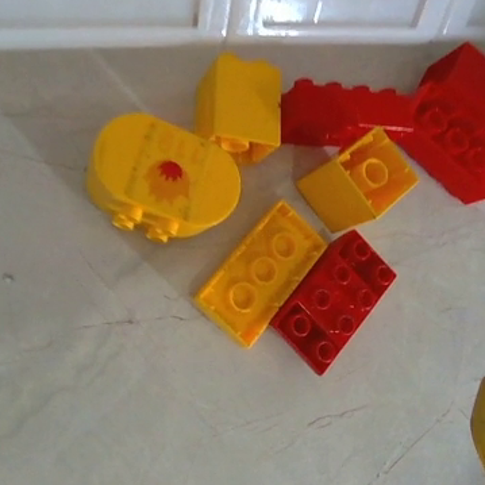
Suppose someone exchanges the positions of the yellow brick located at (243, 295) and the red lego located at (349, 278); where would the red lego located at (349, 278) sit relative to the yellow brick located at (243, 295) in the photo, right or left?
left

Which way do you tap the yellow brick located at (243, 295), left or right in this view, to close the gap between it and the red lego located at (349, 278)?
right

